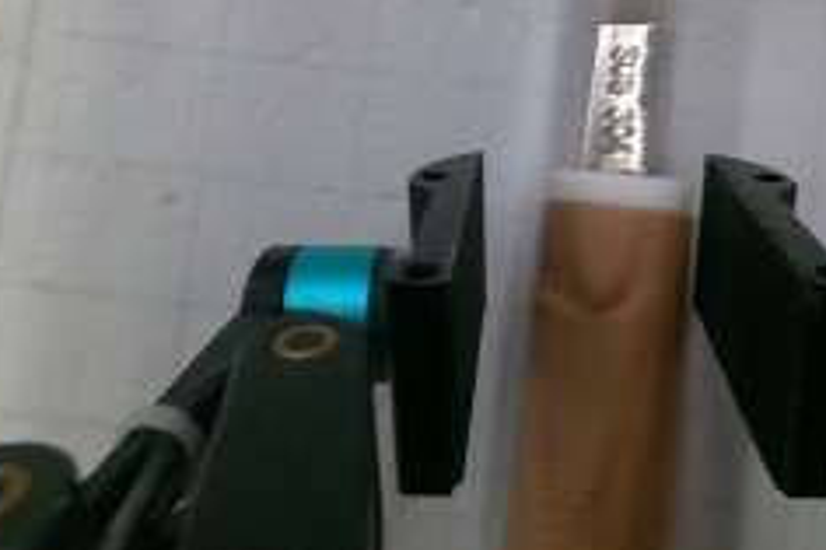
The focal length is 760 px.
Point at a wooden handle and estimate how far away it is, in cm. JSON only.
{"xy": [600, 411], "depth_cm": 7.8}
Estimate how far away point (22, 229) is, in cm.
11.5
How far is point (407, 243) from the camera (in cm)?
11.4
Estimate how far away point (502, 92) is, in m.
0.12
